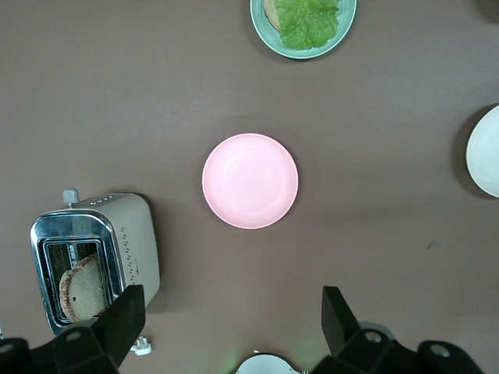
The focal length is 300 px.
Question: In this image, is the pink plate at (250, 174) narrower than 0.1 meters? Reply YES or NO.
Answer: NO

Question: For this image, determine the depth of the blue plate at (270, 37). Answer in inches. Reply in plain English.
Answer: Along the camera's viewing axis, the blue plate at (270, 37) is 23 inches out.

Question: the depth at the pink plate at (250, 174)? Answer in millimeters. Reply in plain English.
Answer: Relative to the camera, the pink plate at (250, 174) sits at a depth of 641 millimeters.

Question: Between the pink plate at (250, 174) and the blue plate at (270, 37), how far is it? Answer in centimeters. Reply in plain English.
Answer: From the blue plate at (270, 37) to the pink plate at (250, 174) it is 27 centimeters.

